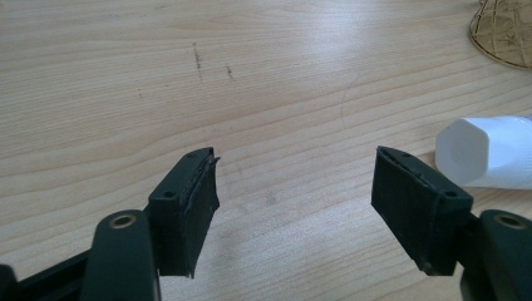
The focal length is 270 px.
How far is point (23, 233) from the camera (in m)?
0.141
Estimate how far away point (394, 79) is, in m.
0.203
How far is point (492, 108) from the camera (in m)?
0.193
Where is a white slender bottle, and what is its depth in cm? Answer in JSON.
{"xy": [482, 144], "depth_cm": 13.3}
